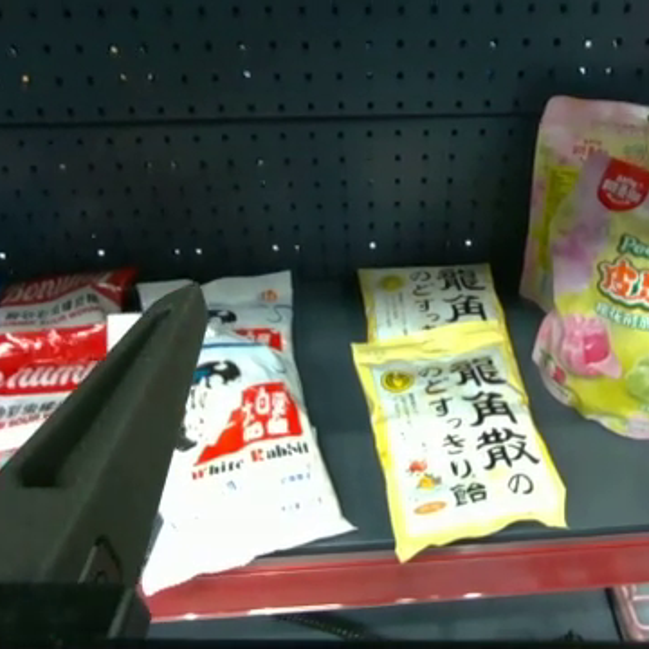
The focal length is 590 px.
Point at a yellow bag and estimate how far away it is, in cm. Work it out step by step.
Pixel: (469, 469)
Edges: (378, 453), (530, 420)
Span in the image = sqrt((530 - 378)^2 + (453 - 420)^2) = 156 px
Physical span ≈ 10.2 cm
Depth = focal length * physical span / span in the image = 590 * 10.2 / 156 = 38.6 cm
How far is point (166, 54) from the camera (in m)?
0.378
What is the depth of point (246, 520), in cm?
33.3
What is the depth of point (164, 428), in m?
0.105
